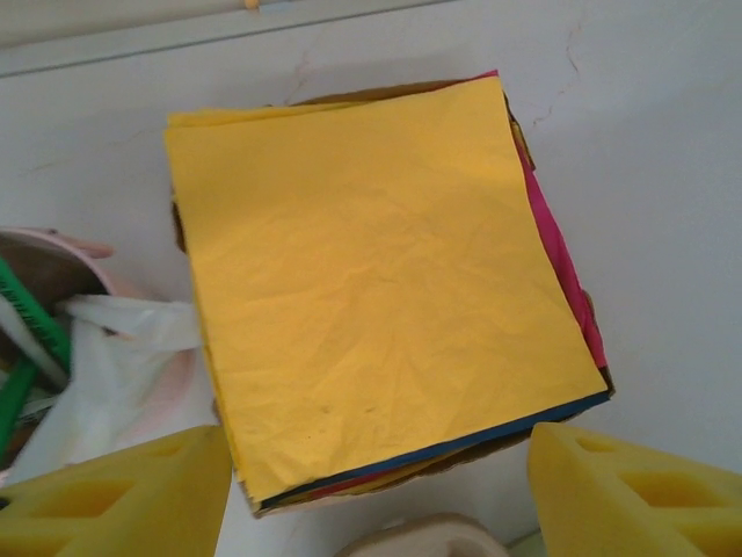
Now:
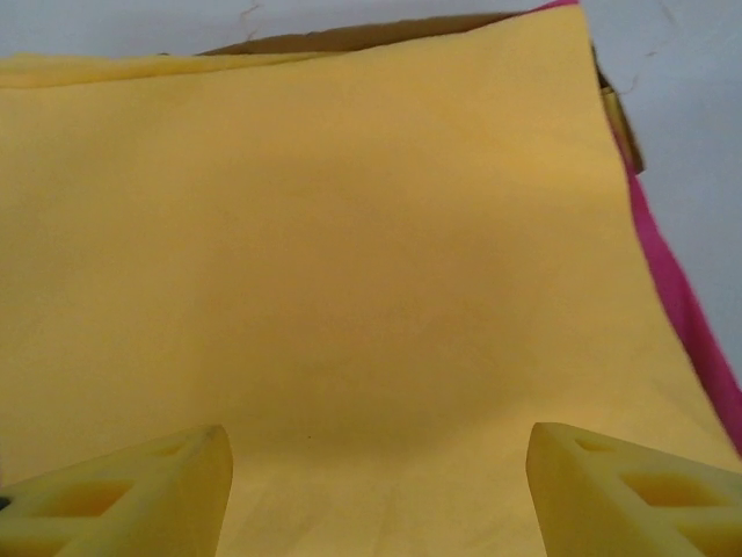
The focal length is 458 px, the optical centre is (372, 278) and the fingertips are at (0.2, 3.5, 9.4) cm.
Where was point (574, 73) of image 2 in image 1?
[495, 114]
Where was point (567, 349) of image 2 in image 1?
[486, 265]
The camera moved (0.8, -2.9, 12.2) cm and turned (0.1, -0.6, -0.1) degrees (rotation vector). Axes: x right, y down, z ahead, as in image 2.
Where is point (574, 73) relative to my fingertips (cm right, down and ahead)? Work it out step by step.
Match in image 1: (495, 114)
Lens distortion: small
Corrected for the turn = (495, 114) rotated by (-0.1, 0.6, 0.1) degrees = (500, 115)
Disparity in x = 500 - 574 = -74 px
Pixels from centre = 500 - 372 = 128 px
Depth = (focal length * move right - pixels from centre * move ahead) / disparity = (458 * 0.8 - 128 * 12.2) / (-74) = (366.4 - 1561.6) / (-74) = -1195.2 / (-74) = 16.2 cm
Right of the camera = (x - centre x) * depth / focal length = (574 - 372) * 16.2 / 458 = 7.1 cm
Down from the camera = (y - centre y) * depth / focal length = (73 - 278) * 16.2 / 458 = -7.3 cm
From the fingertips = (right, down, depth) - fingertips = (7.1, -7.3, 16.2) - (0.2, 3.5, 9.4) = (6.9, -10.8, 6.8) cm
Would the fingertips close on that exact spot? no
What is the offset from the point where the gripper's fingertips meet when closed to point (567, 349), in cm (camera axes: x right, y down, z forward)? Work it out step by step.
Match in image 1: (486, 265)
Lens distortion: small
Corrected for the turn = (486, 265) rotated by (-0.1, 0.6, 0.1) degrees = (491, 266)
Disparity in y = 266 - 349 = -83 px
Pixels from centre = 266 - 278 = -12 px
Depth = (focal length * move down - pixels from centre * move ahead) / disparity = (458 * (-2.9) - (-12) * 12.2) / (-83) = (-1328.2 - (-146.4)) / (-83) = -1181.8 / (-83) = 14.2 cm
Right of the camera = (x - centre x) * depth / focal length = (567 - 372) * 14.2 / 458 = 6.0 cm
Down from the camera = (y - centre y) * depth / focal length = (349 - 278) * 14.2 / 458 = 2.2 cm
From the fingertips = (right, down, depth) - fingertips = (6.0, 2.2, 14.2) - (0.2, 3.5, 9.4) = (5.8, -1.3, 4.8) cm
Would the fingertips close on that exact spot? no
